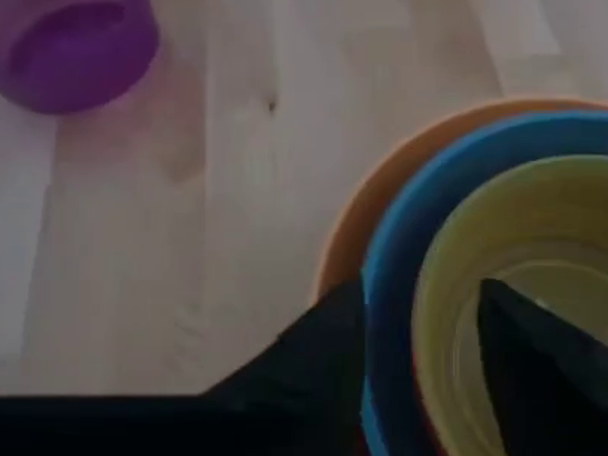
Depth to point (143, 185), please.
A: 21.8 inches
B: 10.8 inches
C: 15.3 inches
B: 10.8 inches
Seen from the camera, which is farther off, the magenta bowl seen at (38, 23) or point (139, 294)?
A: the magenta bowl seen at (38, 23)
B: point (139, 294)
A: the magenta bowl seen at (38, 23)
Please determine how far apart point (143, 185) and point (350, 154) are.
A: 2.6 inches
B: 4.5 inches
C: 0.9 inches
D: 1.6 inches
B: 4.5 inches
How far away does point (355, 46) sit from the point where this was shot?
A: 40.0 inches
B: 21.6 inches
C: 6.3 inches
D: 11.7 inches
D: 11.7 inches
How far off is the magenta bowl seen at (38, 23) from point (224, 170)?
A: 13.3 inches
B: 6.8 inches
B: 6.8 inches
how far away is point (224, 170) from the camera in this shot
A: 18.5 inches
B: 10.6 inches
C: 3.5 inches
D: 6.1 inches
B: 10.6 inches
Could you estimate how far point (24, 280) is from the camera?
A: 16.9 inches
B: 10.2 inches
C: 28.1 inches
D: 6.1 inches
B: 10.2 inches
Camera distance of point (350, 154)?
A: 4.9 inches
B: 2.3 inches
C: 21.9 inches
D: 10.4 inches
D: 10.4 inches
